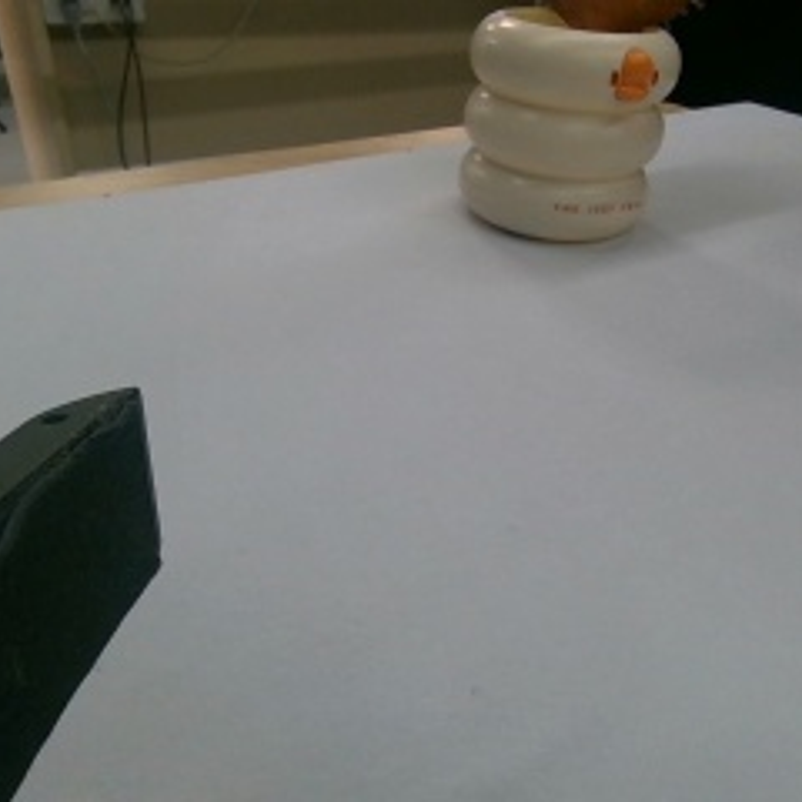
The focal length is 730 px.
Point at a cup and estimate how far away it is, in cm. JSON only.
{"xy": [569, 128], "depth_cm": 34.4}
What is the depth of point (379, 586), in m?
0.188
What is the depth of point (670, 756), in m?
0.155
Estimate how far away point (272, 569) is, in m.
0.191
